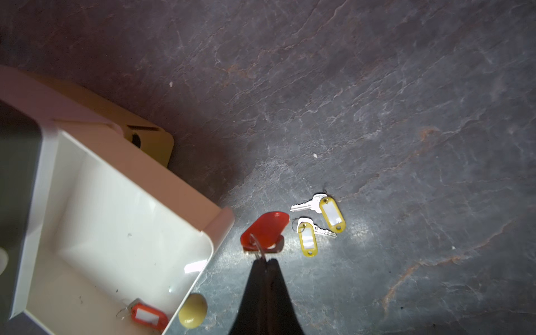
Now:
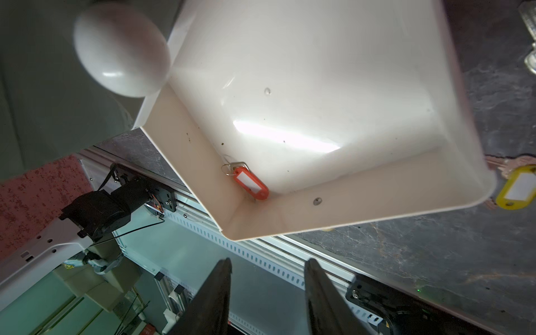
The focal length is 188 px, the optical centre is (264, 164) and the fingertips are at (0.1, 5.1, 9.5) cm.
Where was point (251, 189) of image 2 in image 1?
[152, 322]
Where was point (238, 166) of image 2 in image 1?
[134, 304]
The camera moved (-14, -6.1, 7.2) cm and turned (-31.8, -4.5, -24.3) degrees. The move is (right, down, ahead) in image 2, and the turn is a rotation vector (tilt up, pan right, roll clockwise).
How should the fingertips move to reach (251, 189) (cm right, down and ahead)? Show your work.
Match in image 1: (152, 322)
Lens distortion: small
Corrected for the turn = (152, 322) rotated by (31.8, 4.5, 24.3) degrees = (165, 150)
Parallax in x = 165 - 251 = -86 px
Pixels from centre = 165 - 264 = -99 px
Depth = (focal length × move right - pixels from centre × move ahead) / parallax = (188 × (-14) - (-99) × 7.2) / (-86) = (-2632 - (-712.8)) / (-86) = -1919.2 / (-86) = 22.3 cm
Right of the camera ≈ -1.5 cm
Down from the camera ≈ 2.8 cm
From the fingertips = (right, down, depth) - fingertips = (-1.5, 2.8, 22.3) - (0.1, 5.1, 9.5) = (-1.6, -2.3, 12.8) cm
Would closing now pinch that exact spot? no
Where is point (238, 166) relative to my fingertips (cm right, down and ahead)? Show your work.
Match in image 1: (134, 304)
Lens distortion: small
Corrected for the turn = (134, 304) rotated by (31.8, 4.5, 24.3) degrees = (152, 132)
Parallax in x = 152 - 238 = -86 px
Pixels from centre = 152 - 264 = -112 px
Depth = (focal length × move right - pixels from centre × move ahead) / parallax = (188 × (-14) - (-112) × 7.2) / (-86) = (-2632 - (-806.4)) / (-86) = -1825.6 / (-86) = 21.2 cm
Right of the camera = (x - centre x) × depth / focal length = (238 - 264) × 21.2 / 188 = -2.9 cm
Down from the camera = (y - centre y) × depth / focal length = (166 - 164) × 21.2 / 188 = 0.2 cm
From the fingertips = (right, down, depth) - fingertips = (-2.9, 0.2, 21.2) - (0.1, 5.1, 9.5) = (-3.0, -4.9, 11.7) cm
Would closing now pinch that exact spot? no
